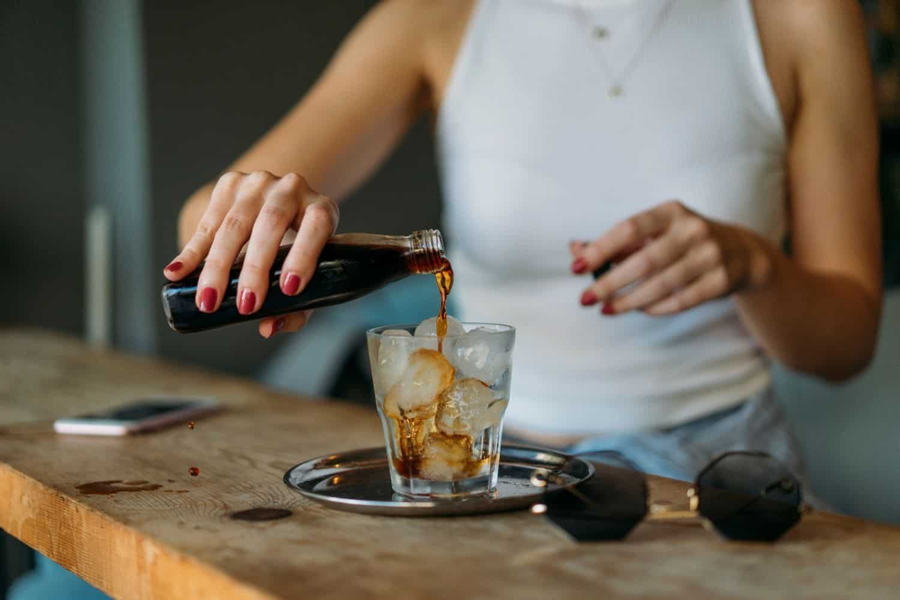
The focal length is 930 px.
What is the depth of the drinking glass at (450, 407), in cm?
66.6
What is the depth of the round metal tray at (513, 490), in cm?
72.4
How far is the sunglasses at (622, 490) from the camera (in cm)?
63.4
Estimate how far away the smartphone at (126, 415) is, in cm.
104.9
